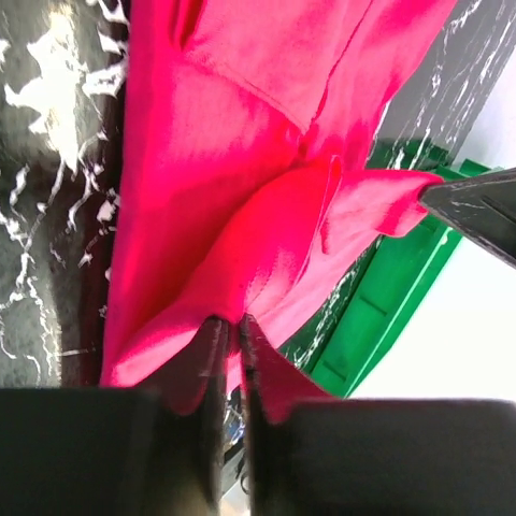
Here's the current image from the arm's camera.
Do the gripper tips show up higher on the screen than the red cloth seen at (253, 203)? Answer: No.
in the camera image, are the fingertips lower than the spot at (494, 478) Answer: No.
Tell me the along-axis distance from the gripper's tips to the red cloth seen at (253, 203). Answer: About 5.9 centimetres along the axis.
